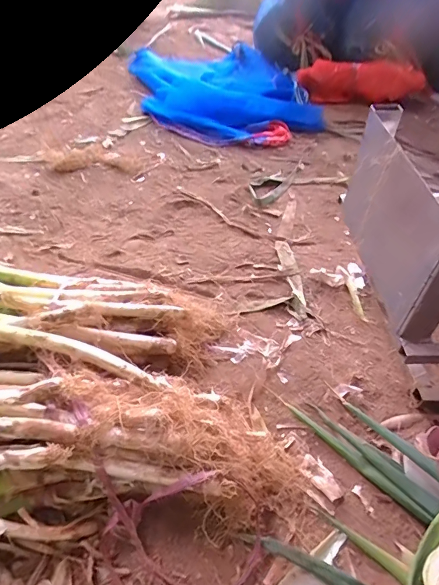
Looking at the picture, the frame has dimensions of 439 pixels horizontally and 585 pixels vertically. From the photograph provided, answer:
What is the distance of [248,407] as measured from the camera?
59.1cm

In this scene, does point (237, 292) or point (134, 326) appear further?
point (237, 292)

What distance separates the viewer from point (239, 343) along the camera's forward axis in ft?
2.18

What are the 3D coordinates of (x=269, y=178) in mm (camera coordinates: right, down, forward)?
(119, -268, 933)

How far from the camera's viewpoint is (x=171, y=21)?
159.7 centimetres

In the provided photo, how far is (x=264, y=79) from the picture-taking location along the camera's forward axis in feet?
3.98

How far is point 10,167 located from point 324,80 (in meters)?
0.89

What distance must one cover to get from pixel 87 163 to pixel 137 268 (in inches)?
15.18

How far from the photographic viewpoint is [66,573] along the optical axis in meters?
0.44

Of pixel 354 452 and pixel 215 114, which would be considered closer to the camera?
pixel 354 452

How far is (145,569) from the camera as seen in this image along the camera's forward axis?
44.7 centimetres

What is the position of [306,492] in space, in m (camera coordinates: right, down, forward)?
(0.113, 0.260, 0.513)

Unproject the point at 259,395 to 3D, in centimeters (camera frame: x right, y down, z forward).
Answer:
(6.1, 15.8, 60.5)

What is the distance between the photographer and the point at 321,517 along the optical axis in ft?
1.62

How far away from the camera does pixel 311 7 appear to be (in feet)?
3.91

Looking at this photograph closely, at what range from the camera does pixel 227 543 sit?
0.47m

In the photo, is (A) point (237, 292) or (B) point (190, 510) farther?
(A) point (237, 292)

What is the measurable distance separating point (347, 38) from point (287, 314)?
3.172 ft

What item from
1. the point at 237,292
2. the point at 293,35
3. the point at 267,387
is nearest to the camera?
the point at 267,387

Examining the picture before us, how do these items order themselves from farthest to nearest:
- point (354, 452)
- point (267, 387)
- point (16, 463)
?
point (267, 387)
point (354, 452)
point (16, 463)

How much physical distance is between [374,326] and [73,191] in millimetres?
712

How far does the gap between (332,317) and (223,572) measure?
0.42 m

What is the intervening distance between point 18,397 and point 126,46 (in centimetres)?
145.2
